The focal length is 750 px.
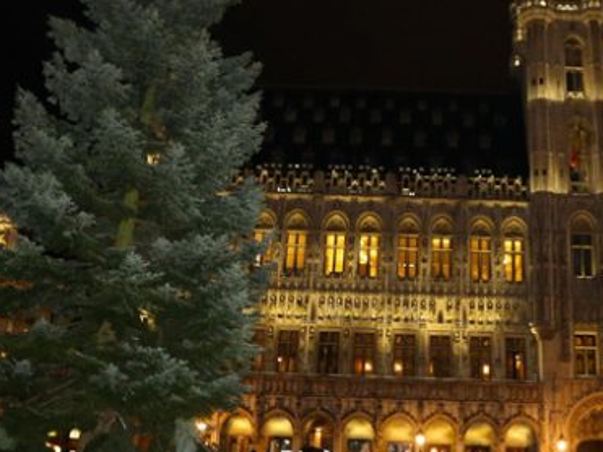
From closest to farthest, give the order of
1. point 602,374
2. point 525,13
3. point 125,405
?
point 125,405 → point 602,374 → point 525,13

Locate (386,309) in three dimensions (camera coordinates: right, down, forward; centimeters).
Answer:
(433, 413, 3729)

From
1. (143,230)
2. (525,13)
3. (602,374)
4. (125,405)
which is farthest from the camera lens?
(525,13)

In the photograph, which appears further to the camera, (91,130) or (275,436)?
(275,436)

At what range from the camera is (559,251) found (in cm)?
3620

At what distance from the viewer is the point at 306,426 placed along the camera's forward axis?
3632cm

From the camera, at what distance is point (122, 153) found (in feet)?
51.9

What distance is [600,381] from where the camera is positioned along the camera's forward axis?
3411 cm

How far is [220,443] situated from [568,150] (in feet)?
73.4

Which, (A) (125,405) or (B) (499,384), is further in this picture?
(B) (499,384)

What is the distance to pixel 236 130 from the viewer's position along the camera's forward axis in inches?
657

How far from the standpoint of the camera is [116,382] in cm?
1444

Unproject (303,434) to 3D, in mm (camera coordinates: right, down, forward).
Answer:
(265, 9828, 36266)

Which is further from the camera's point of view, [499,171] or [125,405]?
[499,171]

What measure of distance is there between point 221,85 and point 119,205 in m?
3.84

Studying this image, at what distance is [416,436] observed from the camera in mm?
35353

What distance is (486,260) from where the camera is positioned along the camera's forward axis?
124 feet

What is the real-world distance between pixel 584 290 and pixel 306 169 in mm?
15824

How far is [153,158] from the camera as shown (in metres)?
18.1

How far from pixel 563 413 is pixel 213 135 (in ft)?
81.9

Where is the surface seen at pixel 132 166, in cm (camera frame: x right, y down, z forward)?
(-332, -123, 1589)

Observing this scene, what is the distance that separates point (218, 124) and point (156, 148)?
5.67 feet

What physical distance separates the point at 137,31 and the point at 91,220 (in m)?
4.47
